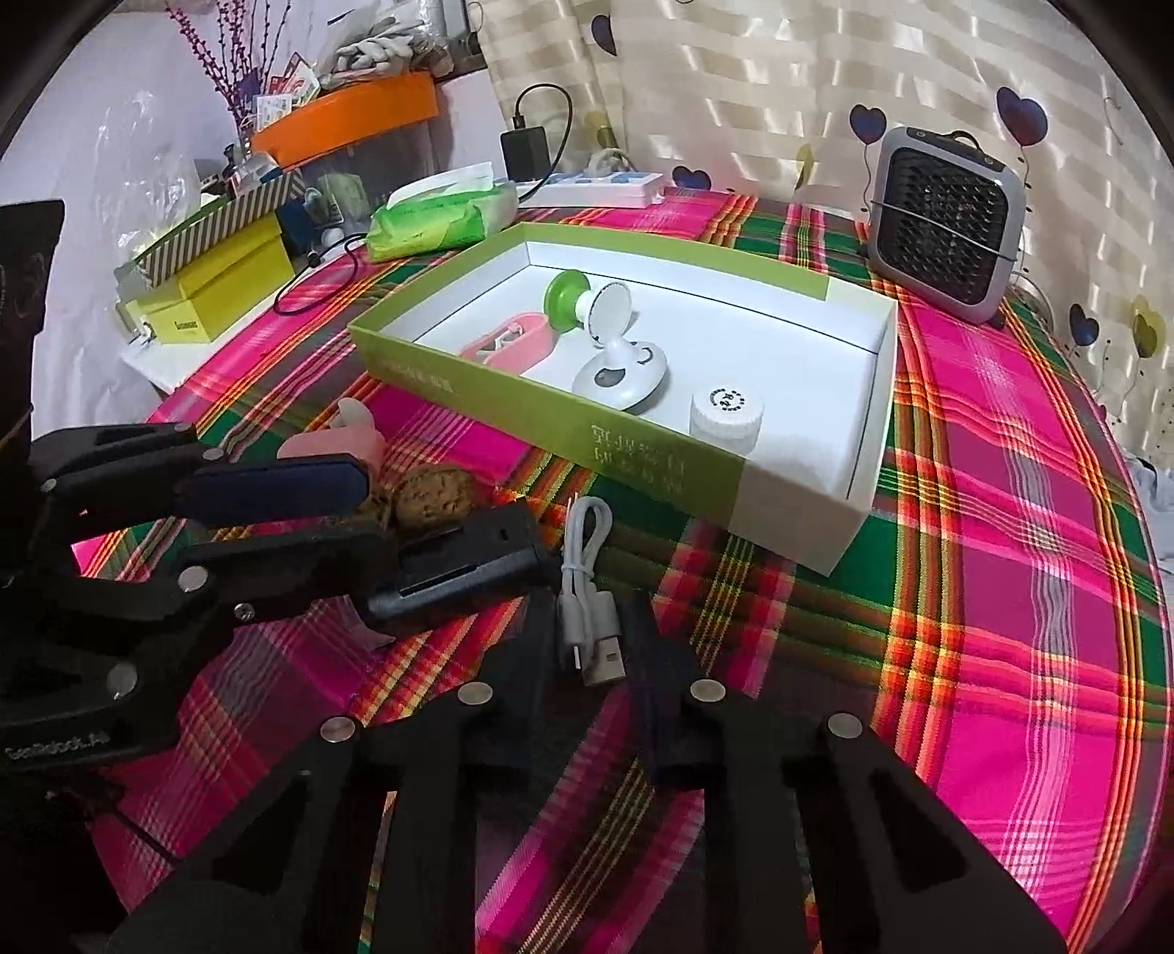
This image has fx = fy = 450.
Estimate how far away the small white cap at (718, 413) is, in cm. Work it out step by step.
Actual span ≈ 2.5 cm
Opposite edges: (692, 404), (760, 427)
Span in the image = sqrt((760 - 692)^2 + (427 - 404)^2) = 72 px
Distance from the camera = focal length * actual span / span in the image = 450 * 2.5 / 72 = 15.6 cm
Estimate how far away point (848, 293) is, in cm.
18.2
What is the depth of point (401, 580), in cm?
12.0
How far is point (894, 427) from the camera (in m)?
0.17
